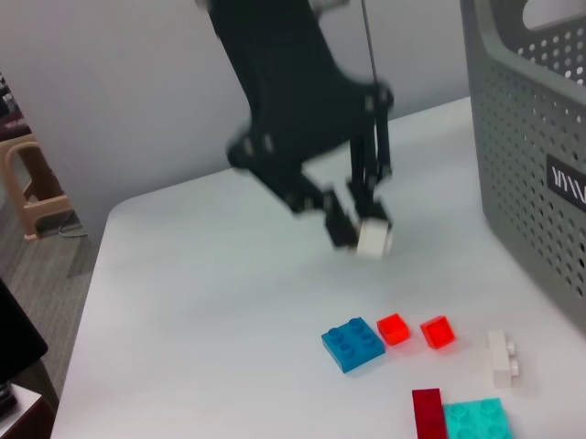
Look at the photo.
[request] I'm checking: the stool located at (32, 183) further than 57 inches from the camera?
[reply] yep
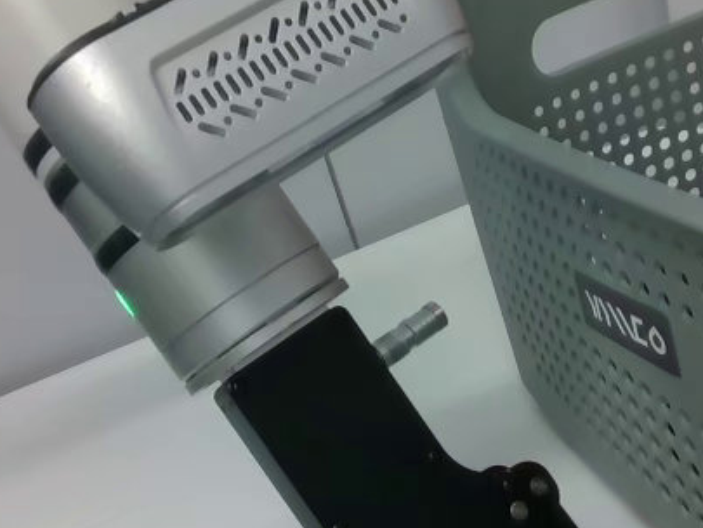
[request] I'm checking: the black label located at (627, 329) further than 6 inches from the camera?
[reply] yep
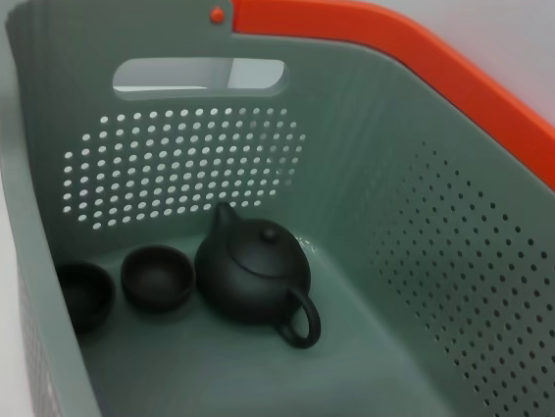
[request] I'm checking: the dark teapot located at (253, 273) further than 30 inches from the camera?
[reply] nope
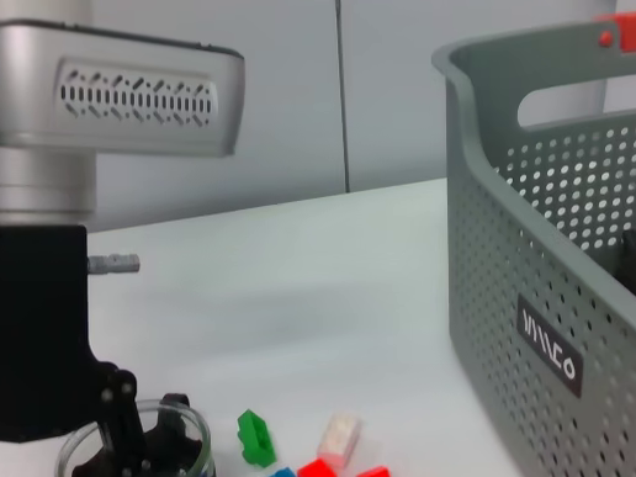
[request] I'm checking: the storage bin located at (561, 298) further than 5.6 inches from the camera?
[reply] yep
